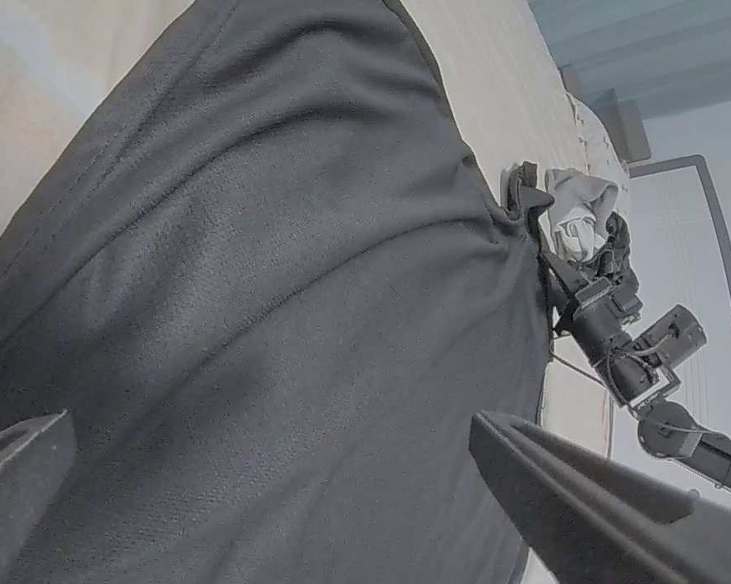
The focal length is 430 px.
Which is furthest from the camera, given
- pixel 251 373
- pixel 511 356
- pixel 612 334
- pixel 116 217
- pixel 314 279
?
pixel 612 334

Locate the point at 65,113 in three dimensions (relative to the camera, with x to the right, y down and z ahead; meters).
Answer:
(-0.091, -0.053, 0.104)

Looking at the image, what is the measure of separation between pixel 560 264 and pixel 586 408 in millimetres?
531

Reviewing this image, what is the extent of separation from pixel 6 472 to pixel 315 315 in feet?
0.470

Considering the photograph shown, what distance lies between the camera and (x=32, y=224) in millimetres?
96

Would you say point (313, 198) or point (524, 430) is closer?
point (524, 430)

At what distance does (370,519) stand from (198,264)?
0.170 m

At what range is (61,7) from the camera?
3.88 inches

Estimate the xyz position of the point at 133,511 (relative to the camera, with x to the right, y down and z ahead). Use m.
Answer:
(-0.069, 0.073, 0.120)

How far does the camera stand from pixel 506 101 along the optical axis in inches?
22.75

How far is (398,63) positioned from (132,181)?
22.8cm

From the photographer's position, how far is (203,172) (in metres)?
0.147

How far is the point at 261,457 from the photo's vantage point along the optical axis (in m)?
0.165

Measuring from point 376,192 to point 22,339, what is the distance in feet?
0.634

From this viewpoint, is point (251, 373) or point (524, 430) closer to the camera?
point (524, 430)

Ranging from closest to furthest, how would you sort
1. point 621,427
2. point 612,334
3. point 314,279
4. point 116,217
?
point 116,217
point 314,279
point 612,334
point 621,427

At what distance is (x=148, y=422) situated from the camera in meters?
0.127

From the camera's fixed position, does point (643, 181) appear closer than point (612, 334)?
No

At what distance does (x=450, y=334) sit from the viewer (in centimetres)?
31.6

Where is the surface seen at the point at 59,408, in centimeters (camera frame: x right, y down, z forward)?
(-8.4, 3.7, 10.3)

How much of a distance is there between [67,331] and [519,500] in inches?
4.74

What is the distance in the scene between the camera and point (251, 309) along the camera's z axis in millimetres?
165

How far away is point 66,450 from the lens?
0.086 meters
